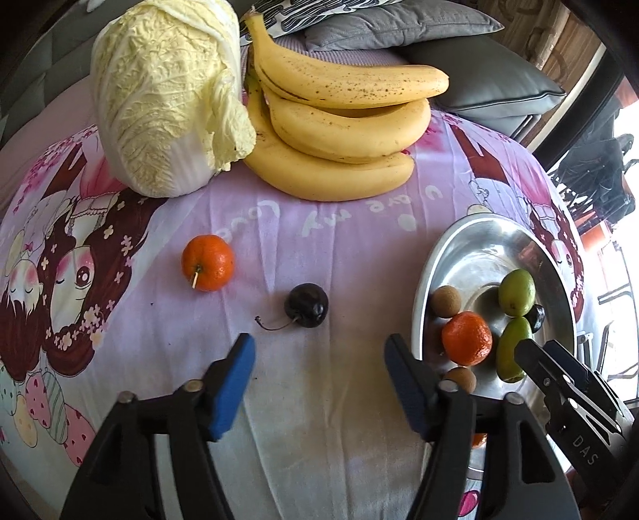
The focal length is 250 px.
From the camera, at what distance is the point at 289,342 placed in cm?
15.8

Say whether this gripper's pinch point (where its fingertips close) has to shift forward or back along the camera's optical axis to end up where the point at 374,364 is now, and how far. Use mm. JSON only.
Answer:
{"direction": "forward", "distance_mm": 28}

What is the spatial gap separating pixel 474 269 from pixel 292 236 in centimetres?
16.6

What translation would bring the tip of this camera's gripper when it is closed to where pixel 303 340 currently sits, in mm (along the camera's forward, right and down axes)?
(29, -10, 9)

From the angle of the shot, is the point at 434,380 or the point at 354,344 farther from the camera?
the point at 354,344

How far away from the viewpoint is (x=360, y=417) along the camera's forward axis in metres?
0.144

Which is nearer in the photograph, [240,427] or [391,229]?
[240,427]

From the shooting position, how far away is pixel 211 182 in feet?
0.624

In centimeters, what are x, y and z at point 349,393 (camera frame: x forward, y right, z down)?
(15.0, 2.1, 7.9)

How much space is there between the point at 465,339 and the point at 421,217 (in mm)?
114

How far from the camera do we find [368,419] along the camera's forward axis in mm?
143

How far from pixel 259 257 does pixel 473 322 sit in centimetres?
16.2

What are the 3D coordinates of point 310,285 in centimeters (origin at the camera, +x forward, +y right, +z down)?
(15.9, -0.5, 0.7)

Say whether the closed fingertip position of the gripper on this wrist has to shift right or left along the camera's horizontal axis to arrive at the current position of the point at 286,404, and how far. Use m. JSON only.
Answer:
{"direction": "left", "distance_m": 0.020}

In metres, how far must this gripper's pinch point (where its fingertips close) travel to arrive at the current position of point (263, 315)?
0.049

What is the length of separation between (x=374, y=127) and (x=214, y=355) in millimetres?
203

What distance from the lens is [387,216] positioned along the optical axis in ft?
0.662

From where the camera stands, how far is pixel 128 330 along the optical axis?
0.143 m

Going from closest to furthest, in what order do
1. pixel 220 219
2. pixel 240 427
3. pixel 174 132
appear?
pixel 174 132
pixel 240 427
pixel 220 219

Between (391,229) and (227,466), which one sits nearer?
(227,466)

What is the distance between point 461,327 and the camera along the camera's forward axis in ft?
0.485

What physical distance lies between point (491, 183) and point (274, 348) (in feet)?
1.045

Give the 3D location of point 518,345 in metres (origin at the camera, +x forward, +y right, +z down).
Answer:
(0.126, 0.143, 0.050)

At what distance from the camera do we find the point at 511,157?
285mm

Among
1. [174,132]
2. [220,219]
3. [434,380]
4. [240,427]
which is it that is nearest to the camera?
[434,380]

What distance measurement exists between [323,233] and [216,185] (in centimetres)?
10.3

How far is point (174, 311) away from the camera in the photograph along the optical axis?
0.154 m
